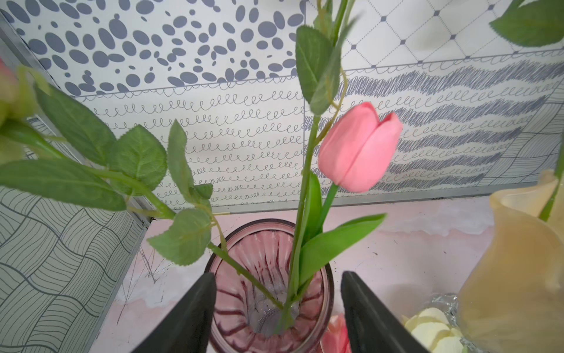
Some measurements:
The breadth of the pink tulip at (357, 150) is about 33 mm.
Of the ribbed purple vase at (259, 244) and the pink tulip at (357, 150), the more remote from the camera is the ribbed purple vase.
